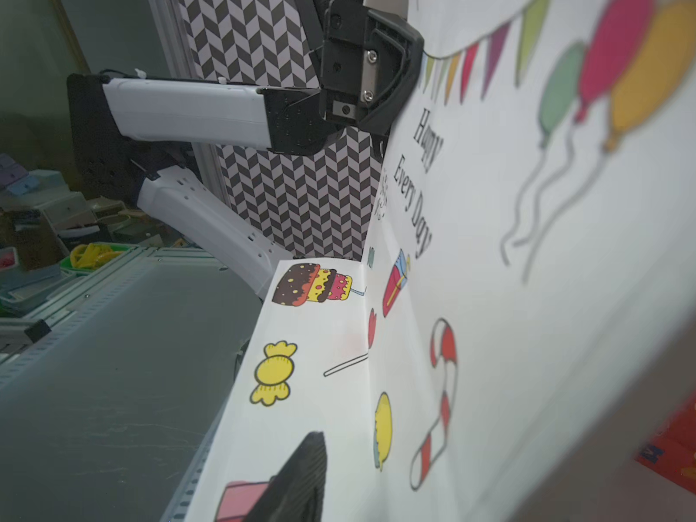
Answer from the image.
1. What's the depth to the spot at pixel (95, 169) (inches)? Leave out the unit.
15.0
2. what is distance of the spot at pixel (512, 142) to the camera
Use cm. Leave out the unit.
6.0
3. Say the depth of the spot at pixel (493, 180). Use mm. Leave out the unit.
64
